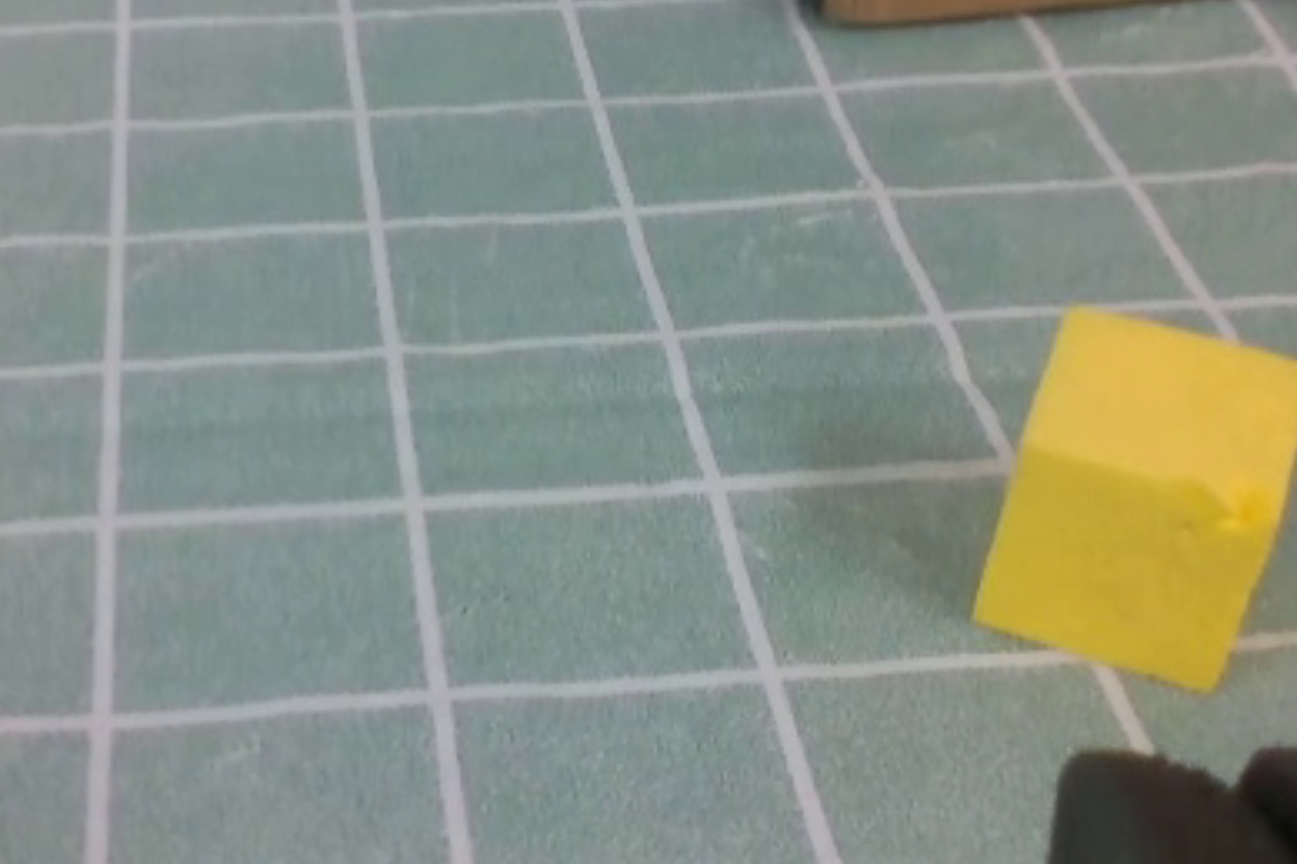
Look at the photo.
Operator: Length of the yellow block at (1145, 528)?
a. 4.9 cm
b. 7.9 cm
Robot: a
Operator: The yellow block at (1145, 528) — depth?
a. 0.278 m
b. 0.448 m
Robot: a
